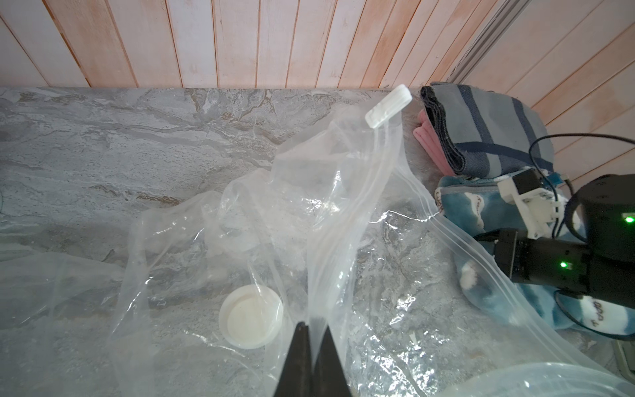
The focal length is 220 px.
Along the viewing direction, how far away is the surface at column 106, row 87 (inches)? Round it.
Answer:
15in
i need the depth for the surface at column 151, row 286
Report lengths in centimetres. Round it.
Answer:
24cm
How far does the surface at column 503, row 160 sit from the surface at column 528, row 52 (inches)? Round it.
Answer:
14in
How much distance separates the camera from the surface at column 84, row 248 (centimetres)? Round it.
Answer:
24cm
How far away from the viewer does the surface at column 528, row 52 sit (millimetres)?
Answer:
551mm
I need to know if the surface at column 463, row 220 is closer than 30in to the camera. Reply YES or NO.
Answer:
YES
